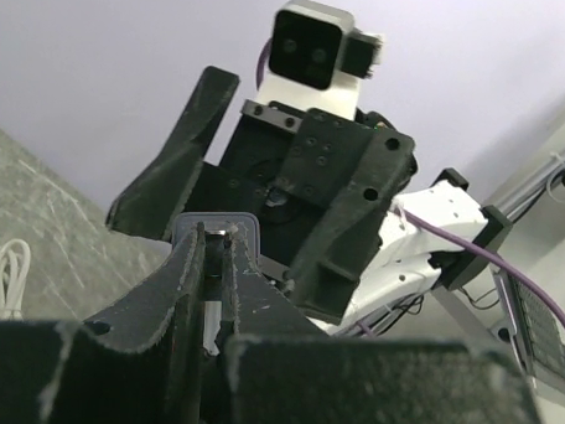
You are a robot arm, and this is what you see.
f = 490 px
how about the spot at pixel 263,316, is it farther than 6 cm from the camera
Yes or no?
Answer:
Yes
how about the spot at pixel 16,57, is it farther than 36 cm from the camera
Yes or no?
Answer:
Yes
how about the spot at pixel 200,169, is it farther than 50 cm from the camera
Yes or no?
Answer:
No
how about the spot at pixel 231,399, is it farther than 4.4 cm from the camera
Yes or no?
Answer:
No
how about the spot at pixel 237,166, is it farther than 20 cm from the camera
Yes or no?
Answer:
Yes
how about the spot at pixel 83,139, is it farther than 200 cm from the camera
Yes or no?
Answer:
No
